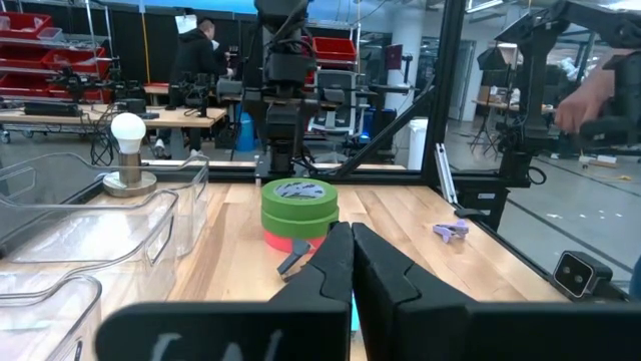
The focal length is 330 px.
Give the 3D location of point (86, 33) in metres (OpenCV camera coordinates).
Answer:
(-2.600, -1.643, 3.521)

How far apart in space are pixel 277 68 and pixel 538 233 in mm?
2656

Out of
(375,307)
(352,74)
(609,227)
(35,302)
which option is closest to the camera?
(375,307)

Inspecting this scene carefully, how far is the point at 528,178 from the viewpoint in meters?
0.844

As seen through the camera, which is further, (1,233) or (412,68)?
(412,68)

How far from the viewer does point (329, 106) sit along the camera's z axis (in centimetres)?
52.3

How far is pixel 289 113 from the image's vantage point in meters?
0.482

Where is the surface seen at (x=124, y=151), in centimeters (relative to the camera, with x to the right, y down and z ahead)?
(-38.6, -6.1, 62.6)

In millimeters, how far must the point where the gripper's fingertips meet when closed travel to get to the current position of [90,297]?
379

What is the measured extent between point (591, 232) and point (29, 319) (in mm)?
3219

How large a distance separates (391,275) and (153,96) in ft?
8.854

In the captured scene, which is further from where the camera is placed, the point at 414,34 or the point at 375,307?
the point at 414,34

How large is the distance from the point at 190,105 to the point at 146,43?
1.815 m

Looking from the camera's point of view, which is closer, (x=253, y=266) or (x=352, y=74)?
(x=253, y=266)

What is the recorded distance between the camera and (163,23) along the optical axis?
3.489m

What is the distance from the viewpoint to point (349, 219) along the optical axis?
1.945 feet

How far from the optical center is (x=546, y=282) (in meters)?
0.437

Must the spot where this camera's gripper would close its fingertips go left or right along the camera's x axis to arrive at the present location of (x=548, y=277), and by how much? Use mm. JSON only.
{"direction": "right", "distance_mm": 298}

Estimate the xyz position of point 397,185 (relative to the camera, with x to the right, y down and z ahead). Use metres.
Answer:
(0.181, 0.004, 0.798)

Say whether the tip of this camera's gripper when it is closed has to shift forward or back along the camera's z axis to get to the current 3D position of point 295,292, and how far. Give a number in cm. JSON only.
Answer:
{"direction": "back", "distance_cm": 4.8}

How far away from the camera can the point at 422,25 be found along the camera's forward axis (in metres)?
3.946

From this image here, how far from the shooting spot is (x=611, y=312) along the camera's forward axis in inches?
1.34

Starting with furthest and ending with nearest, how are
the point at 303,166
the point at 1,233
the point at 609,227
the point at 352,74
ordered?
1. the point at 352,74
2. the point at 609,227
3. the point at 303,166
4. the point at 1,233

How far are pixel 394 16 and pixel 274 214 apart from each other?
167.40 inches

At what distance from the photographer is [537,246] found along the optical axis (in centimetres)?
223.4

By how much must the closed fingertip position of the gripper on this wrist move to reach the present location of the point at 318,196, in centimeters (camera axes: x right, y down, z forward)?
(-1.7, 0.0, 37.9)

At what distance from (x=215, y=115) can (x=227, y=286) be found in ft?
6.452
